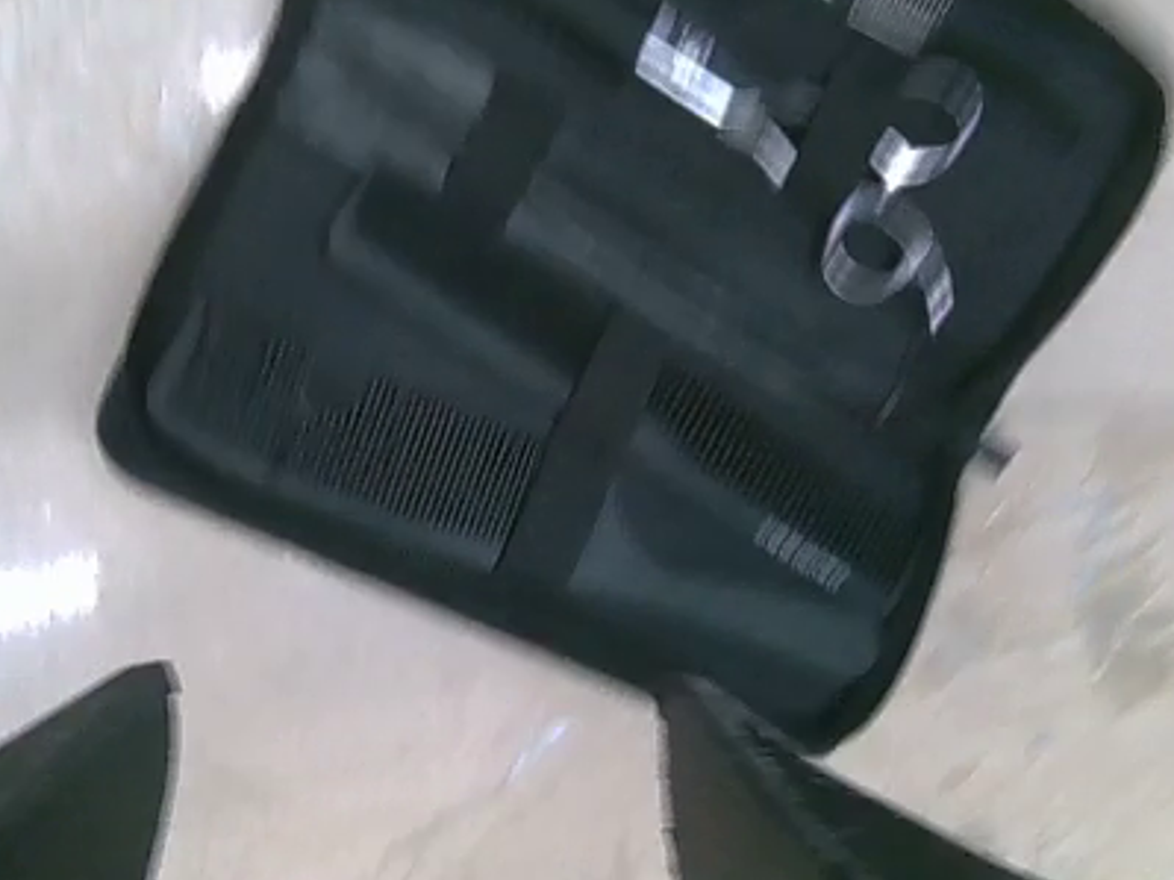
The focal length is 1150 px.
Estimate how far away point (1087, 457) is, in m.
0.339
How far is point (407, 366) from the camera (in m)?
0.272
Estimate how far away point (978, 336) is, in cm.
31.2
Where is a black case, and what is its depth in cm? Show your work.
Location: (489, 331)
Edges: (272, 48), (1013, 375)
Apparent size = sqrt((1013 - 272)^2 + (375 - 48)^2) = 810 px
Real size: about 21.3 cm
Depth = focal length * real size / apparent size = 1150 * 21.3 / 810 = 30.2 cm
